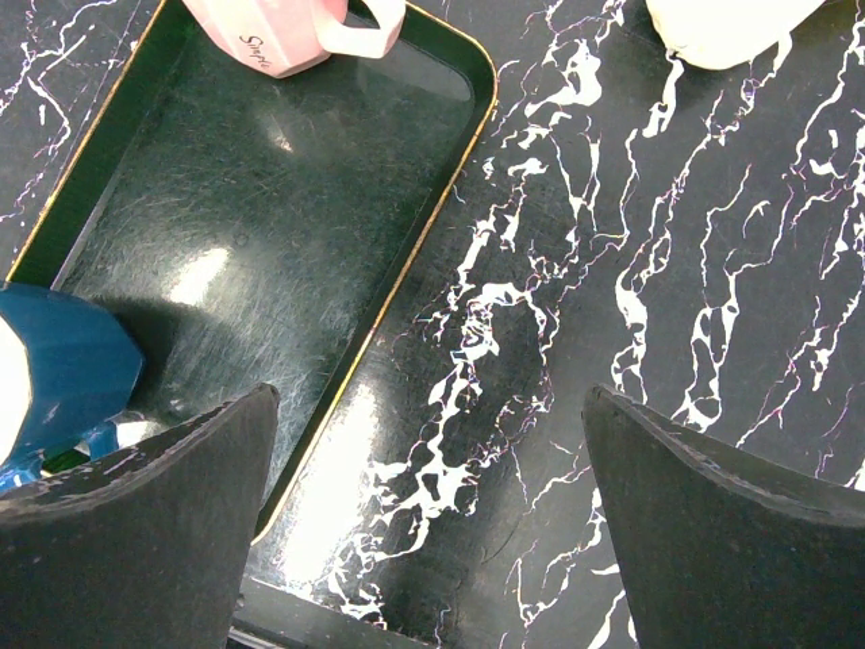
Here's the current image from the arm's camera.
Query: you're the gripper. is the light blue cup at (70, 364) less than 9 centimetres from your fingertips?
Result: No
